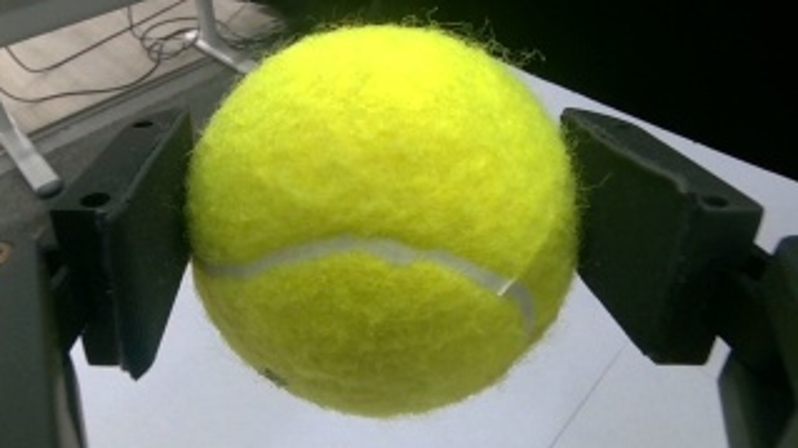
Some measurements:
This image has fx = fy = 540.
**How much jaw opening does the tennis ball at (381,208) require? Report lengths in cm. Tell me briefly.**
I'd say 6.9 centimeters.

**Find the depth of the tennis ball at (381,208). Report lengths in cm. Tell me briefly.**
The depth is 8.1 centimeters.

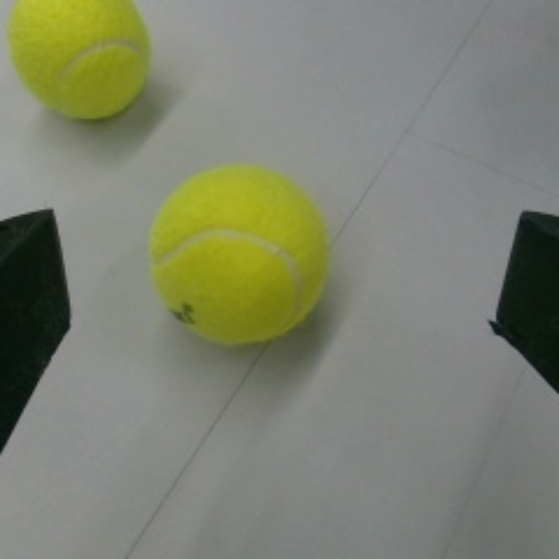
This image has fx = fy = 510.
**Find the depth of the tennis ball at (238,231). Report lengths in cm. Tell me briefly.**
The depth is 16.1 centimeters.

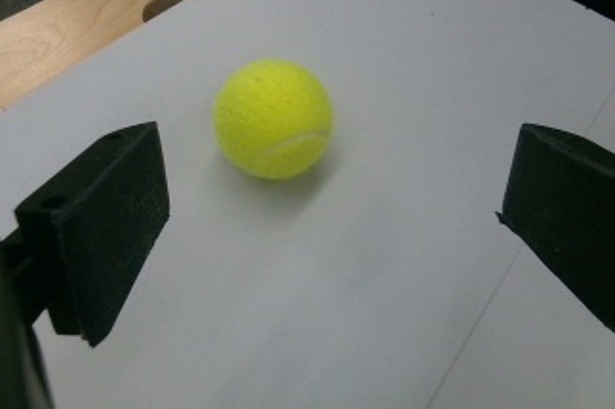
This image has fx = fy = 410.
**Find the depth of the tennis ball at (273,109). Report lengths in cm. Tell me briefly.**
The depth is 20.4 centimeters.

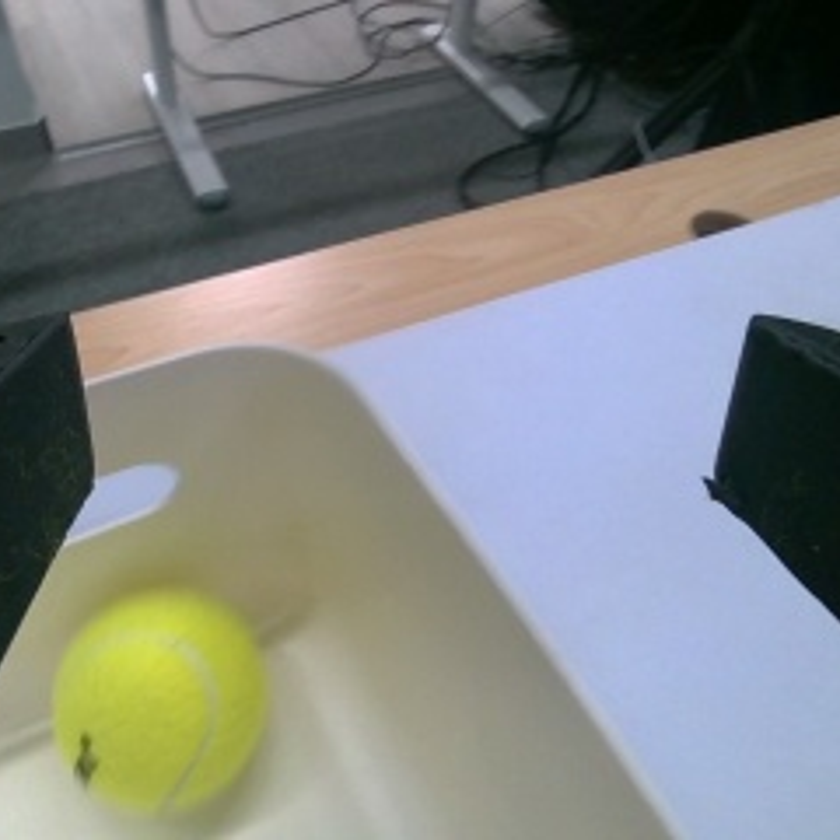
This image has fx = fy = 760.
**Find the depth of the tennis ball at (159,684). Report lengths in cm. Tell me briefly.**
The depth is 22.9 centimeters.

